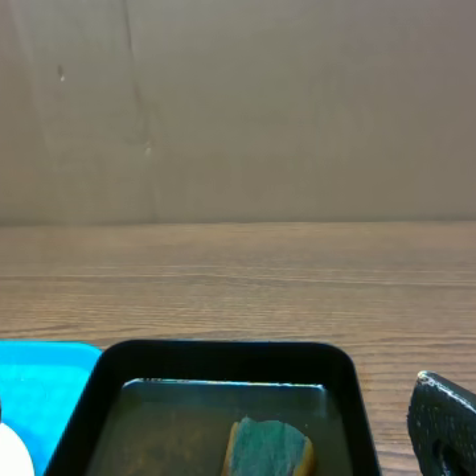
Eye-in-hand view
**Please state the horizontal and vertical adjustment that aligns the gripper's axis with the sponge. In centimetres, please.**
4.1 right and 14.9 down

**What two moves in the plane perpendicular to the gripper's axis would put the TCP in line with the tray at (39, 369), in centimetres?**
14.3 left and 18.9 down

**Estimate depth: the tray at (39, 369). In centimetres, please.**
37.2

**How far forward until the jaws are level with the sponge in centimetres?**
10.6

